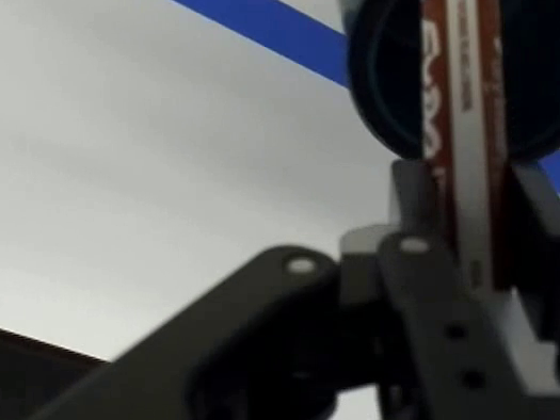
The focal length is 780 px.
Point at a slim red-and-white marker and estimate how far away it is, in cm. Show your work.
Location: (460, 2)
Opposite edges: (421, 67), (501, 65)
Apparent size = √((501 - 421)² + (67 - 65)²) = 80 px
Physical size ≈ 1.7 cm
Distance = focal length × physical size / apparent size = 780 × 1.7 / 80 = 16.6 cm
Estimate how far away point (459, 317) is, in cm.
10.0
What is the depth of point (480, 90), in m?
0.17
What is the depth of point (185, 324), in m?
0.11
